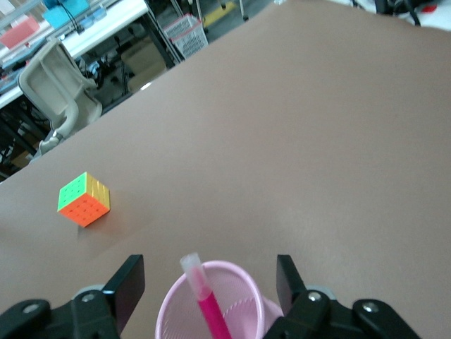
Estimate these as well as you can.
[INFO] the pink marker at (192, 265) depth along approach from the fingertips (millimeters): 55
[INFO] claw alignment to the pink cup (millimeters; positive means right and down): [33, 93]
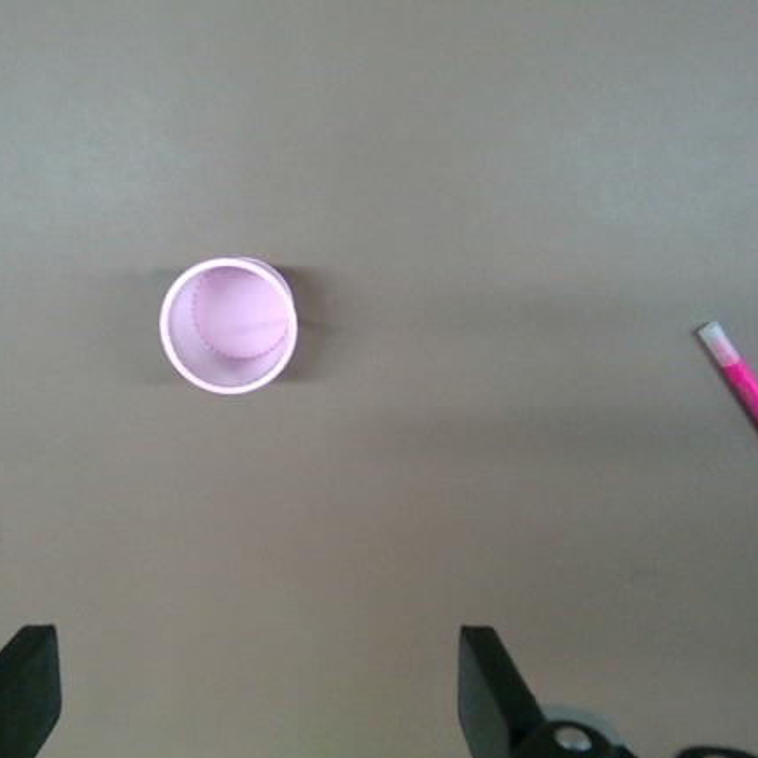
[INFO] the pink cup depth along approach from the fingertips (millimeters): 384
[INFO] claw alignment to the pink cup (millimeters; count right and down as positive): [-47, -105]
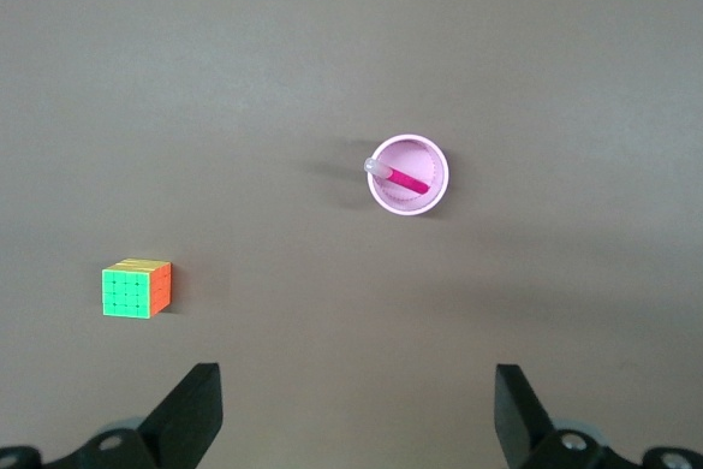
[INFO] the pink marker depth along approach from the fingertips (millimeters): 350
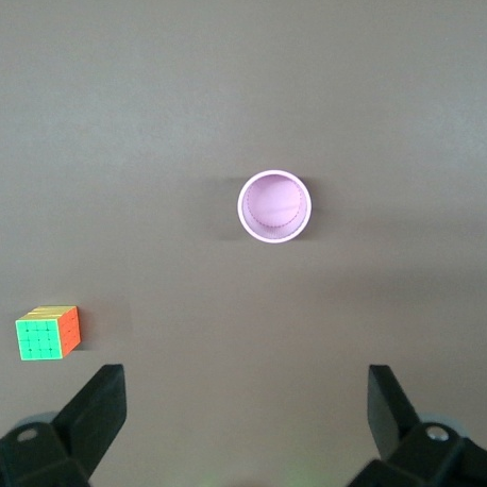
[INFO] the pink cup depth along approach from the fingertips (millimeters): 443
